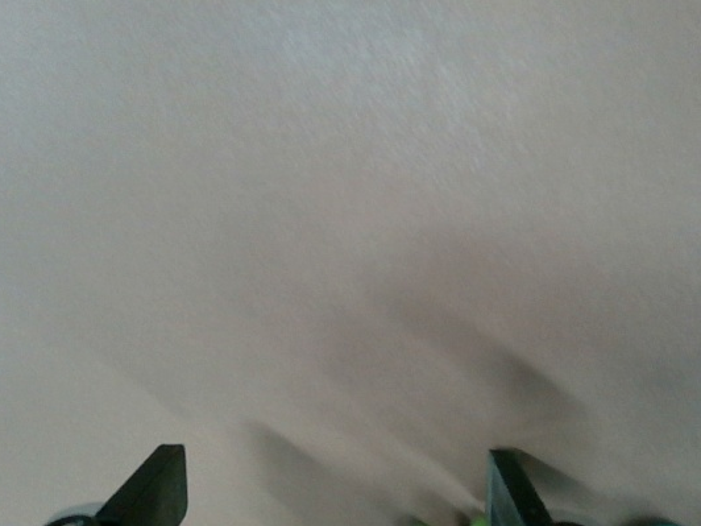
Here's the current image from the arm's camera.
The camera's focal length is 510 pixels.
The camera depth at point (123, 295) is 0.185 metres.
The picture puts point (78, 442) at a depth of 0.204 metres.
From where the picture was taken, point (498, 202) is about 0.135 metres away.
As far as I can tell, point (507, 232) is 0.135 metres from the camera.
The camera sees point (195, 34) at a depth of 0.161 metres.
For point (696, 414) versus point (56, 506), closer to the camera is point (696, 414).
